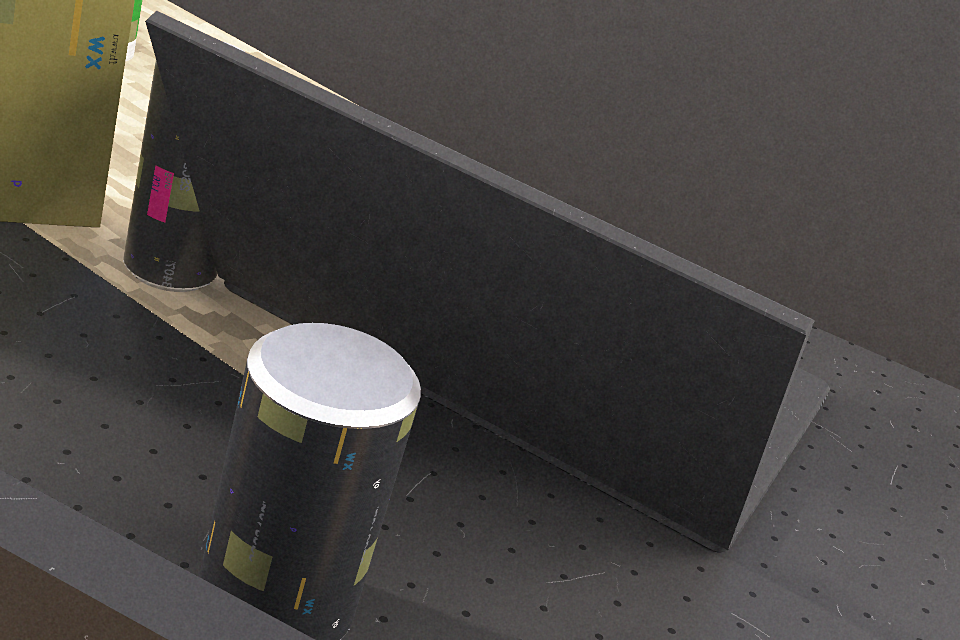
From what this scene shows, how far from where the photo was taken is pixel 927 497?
781 millimetres

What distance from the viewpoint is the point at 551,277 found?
571 mm

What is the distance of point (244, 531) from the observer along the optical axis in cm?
50.4

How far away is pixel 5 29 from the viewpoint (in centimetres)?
70.4

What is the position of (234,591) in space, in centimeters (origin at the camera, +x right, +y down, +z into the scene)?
(-9.5, 10.5, 51.7)

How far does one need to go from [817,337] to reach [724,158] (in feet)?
1.249

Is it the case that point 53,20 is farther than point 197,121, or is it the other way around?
point 53,20

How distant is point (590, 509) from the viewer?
678 mm

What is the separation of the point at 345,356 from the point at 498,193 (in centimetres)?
9.7

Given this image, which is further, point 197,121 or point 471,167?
point 197,121

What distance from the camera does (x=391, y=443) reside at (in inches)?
19.34

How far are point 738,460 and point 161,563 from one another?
355 millimetres

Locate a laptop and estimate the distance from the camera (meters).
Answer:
(493,292), 0.607 meters

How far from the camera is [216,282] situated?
30.32 inches

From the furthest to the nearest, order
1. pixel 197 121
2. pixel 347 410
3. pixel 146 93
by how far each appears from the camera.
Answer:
1. pixel 146 93
2. pixel 197 121
3. pixel 347 410

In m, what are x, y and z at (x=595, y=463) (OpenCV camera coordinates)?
(0.058, 0.073, 0.677)

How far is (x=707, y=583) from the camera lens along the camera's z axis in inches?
25.66

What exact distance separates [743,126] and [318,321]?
646mm
